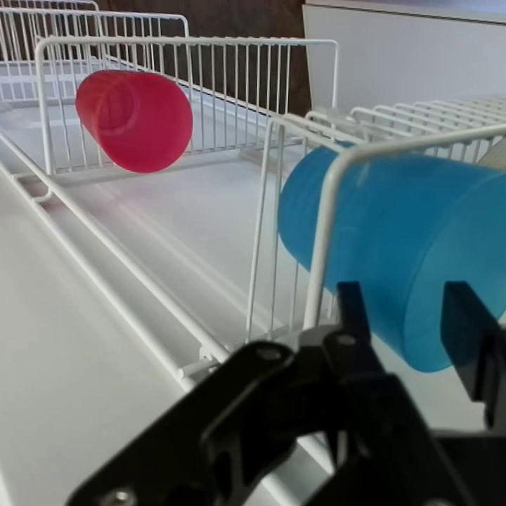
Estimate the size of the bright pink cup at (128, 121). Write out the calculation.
True span ≈ 8.9 cm
Edges: (79, 117), (191, 126)
Span in pixels = sqrt((191 - 79)^2 + (126 - 117)^2) = 112 px
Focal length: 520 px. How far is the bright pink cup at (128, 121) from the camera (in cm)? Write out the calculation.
Depth = focal length * true span / span in pixels = 520 * 8.9 / 112 = 41.3 cm
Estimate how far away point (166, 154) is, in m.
0.437
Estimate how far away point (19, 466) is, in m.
0.215
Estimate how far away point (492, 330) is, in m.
0.133
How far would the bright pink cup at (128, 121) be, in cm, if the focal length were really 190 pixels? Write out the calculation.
Depth = focal length * true span / span in pixels = 190 * 8.9 / 112 = 15.1 cm
